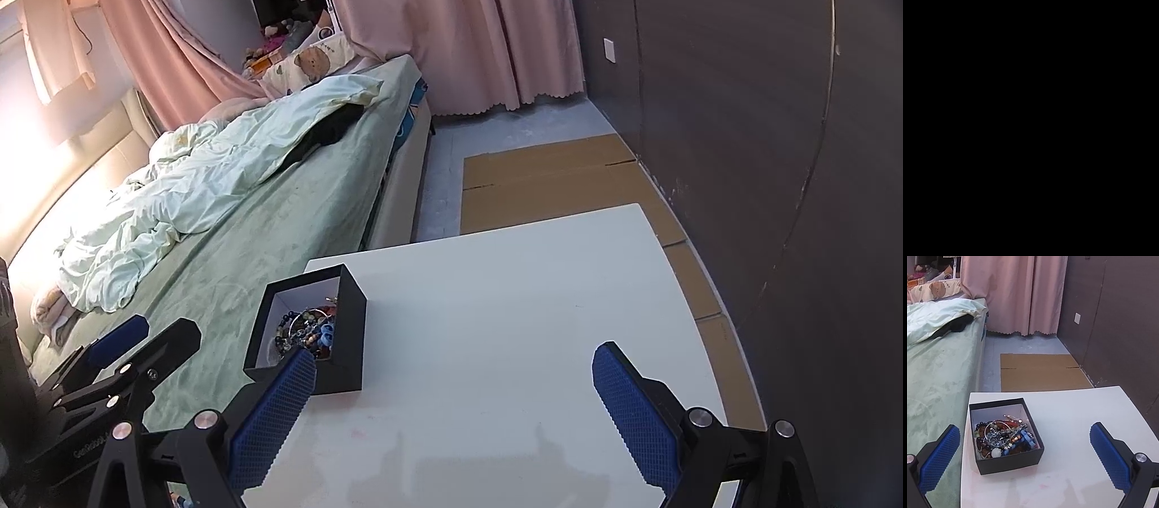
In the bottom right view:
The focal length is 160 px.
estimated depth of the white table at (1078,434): 32.8 centimeters.
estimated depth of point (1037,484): 23.5 centimeters.
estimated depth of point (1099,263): 92.0 centimeters.
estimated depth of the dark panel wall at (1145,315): 65.0 centimeters.
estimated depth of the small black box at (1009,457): 21.6 centimeters.
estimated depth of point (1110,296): 90.4 centimeters.
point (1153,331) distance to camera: 62.0 centimeters.
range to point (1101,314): 102.3 centimeters.
